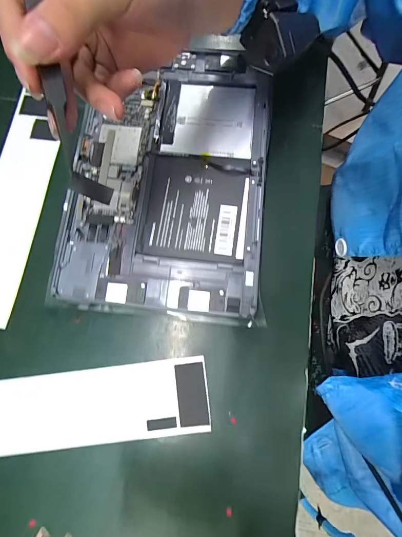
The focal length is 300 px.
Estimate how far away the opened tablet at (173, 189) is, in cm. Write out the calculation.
Edges: (185, 52), (185, 319)
True size ≈ 24.4 cm
Size in the image = 319 − 52 = 267 px
Distance from the camera = focal length × true size ÷ size in the image = 300 × 24.4 ÷ 267 = 27.4 cm
